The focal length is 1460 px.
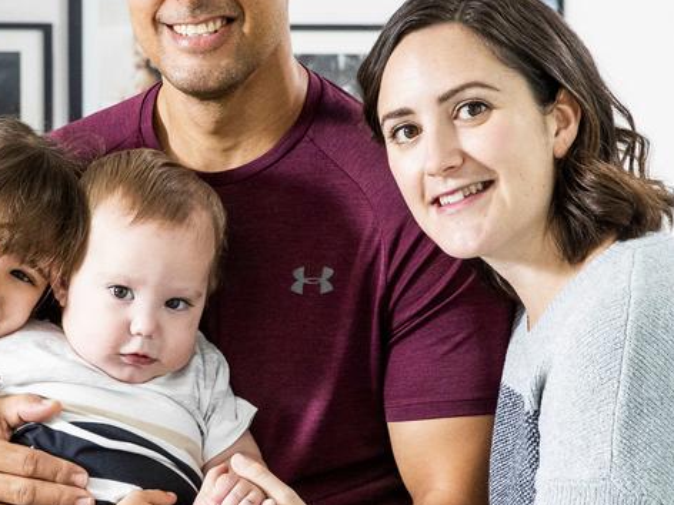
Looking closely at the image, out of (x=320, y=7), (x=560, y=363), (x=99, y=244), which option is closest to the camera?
(x=560, y=363)

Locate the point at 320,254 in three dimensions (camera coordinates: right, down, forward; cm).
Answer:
(-2, 0, 170)

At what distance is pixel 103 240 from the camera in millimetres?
1592

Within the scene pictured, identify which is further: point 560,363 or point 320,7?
point 320,7

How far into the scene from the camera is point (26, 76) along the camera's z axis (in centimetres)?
384

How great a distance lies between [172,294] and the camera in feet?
5.19

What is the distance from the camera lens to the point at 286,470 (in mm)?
1663

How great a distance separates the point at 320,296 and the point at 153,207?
227 millimetres

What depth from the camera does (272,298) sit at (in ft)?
5.56

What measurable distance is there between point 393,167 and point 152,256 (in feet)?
0.90

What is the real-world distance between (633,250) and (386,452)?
439mm

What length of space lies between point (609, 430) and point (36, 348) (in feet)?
2.09

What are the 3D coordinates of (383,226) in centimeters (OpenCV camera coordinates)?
(5, -3, 170)

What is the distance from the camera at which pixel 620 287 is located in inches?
53.1

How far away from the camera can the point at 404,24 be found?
1544 millimetres

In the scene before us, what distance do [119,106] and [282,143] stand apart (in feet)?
1.00

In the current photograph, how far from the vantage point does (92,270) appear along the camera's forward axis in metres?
1.59

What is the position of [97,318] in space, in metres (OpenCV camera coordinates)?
(-0.26, 0.07, 1.56)

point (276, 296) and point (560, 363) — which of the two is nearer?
point (560, 363)

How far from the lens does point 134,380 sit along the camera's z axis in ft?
5.18

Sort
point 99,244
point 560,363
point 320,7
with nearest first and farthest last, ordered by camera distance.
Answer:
point 560,363 → point 99,244 → point 320,7

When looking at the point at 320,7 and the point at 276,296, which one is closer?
the point at 276,296

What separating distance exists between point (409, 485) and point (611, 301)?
417 mm
